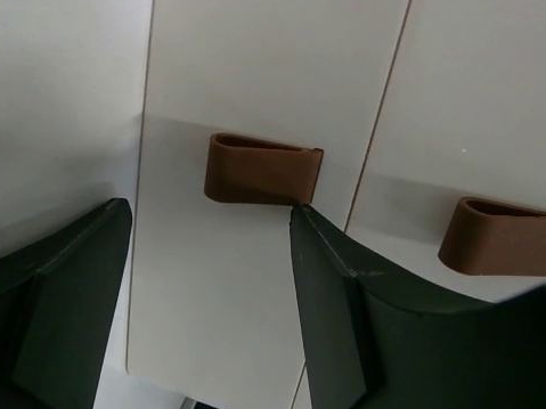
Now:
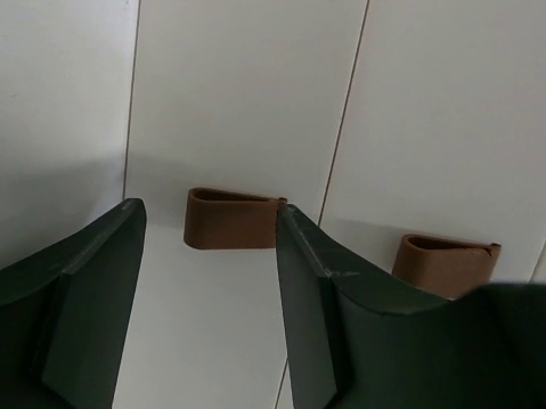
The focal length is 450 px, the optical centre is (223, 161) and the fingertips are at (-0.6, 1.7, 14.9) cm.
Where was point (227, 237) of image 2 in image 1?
[253, 189]
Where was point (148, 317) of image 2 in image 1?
[166, 271]
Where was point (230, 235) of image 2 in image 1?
[257, 187]
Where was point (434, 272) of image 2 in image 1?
[497, 242]
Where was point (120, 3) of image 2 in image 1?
out of view
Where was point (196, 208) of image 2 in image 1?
[219, 155]
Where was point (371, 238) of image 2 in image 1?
[421, 199]
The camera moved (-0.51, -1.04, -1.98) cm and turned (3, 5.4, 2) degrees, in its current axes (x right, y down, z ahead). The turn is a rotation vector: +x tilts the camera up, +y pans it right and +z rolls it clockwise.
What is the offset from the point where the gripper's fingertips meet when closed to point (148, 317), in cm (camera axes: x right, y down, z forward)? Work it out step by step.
Same point in image 1: (166, 271)
Lens distortion: small
Without the rotation = (166, 271) rotated by (-3, -5.4, -2) degrees = (126, 301)
Shift in x = 126 - 148 = -22 px
Pixels from centre = 126 - 223 = -97 px
Depth = (focal length · move right - pixels from centre · move ahead) / shift = (450 · (-0.51) - (-97) · (-1.98)) / (-22) = (-229.5 - 192.06) / (-22) = -421.56 / (-22) = 19.2 cm
Right of the camera = (x - centre x) · depth / focal length = (148 - 223) · 19.2 / 450 = -3.2 cm
Down from the camera = (y - centre y) · depth / focal length = (317 - 161) · 19.2 / 450 = 6.7 cm
Offset = (right, down, depth) - fingertips = (-3.2, 6.7, 19.2) - (-0.6, 1.7, 14.9) = (-2.6, 5.0, 4.3) cm
Would closing now pinch that exact spot? no
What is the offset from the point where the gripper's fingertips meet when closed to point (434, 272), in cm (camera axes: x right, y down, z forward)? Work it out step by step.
Same point in image 1: (497, 242)
Lens distortion: small
Without the rotation = (497, 242) rotated by (-3, -5.4, -2) degrees = (447, 253)
Shift in y = 253 - 272 = -19 px
Pixels from centre = 253 - 161 = 92 px
Depth = (focal length · move down - pixels from centre · move ahead) / shift = (450 · (-1.04) - 92 · (-1.98)) / (-19) = (-468 - (-182.16)) / (-19) = -285.84 / (-19) = 15.0 cm
Right of the camera = (x - centre x) · depth / focal length = (434 - 223) · 15.0 / 450 = 7.0 cm
Down from the camera = (y - centre y) · depth / focal length = (272 - 161) · 15.0 / 450 = 3.7 cm
Offset = (right, down, depth) - fingertips = (7.0, 3.7, 15.0) - (-0.6, 1.7, 14.9) = (7.6, 2.0, 0.1) cm
Would closing now pinch that exact spot? no
